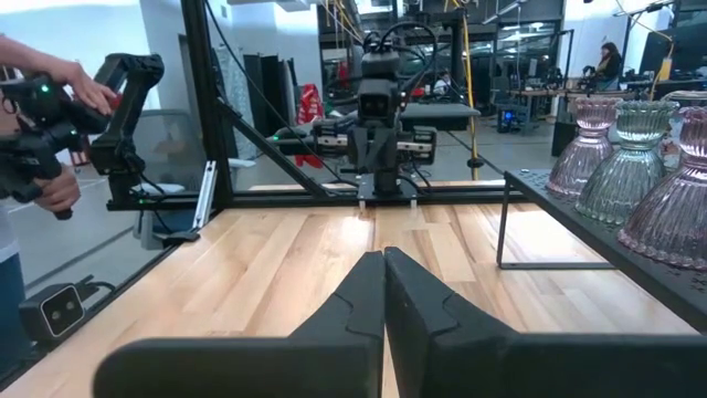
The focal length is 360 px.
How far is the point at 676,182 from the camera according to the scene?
227 mm

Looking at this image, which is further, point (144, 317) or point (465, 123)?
point (465, 123)

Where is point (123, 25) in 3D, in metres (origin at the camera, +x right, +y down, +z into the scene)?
(-1.434, -1.107, 2.241)

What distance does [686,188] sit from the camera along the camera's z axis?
0.22 m

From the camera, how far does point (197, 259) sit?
563 millimetres

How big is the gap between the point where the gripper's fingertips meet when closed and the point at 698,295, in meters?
0.20

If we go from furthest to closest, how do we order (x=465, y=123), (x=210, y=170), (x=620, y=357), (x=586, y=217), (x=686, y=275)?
(x=465, y=123)
(x=210, y=170)
(x=586, y=217)
(x=686, y=275)
(x=620, y=357)

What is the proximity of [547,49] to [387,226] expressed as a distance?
4.42m

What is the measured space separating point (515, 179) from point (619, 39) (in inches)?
177.48

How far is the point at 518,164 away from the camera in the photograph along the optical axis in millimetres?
3039

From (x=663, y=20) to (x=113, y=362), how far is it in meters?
4.94

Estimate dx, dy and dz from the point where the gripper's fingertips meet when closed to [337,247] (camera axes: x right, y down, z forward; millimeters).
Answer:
(-32, 55, 474)

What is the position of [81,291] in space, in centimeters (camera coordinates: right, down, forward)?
(-31.6, 10.5, 41.8)

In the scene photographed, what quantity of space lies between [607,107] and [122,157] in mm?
859

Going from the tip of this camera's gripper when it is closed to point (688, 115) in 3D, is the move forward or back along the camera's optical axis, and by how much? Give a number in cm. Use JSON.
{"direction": "forward", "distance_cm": 11.1}

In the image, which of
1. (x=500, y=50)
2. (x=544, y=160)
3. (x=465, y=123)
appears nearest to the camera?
(x=465, y=123)

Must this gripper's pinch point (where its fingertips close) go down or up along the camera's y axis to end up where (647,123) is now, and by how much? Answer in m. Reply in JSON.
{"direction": "up", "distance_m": 0.078}

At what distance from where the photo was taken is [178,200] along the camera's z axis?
31.87 inches

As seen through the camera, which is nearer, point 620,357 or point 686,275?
point 620,357

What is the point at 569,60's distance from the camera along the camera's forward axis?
12.952 ft

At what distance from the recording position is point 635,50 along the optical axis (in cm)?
360.7

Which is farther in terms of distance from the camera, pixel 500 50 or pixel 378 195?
pixel 500 50

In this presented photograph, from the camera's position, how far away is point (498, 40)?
13.441 ft

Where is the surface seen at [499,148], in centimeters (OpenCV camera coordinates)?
(153.2, -54.3, 367.8)

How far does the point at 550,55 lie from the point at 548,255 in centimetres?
443.3

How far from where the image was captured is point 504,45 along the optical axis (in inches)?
161.68

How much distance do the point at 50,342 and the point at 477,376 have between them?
0.48 m
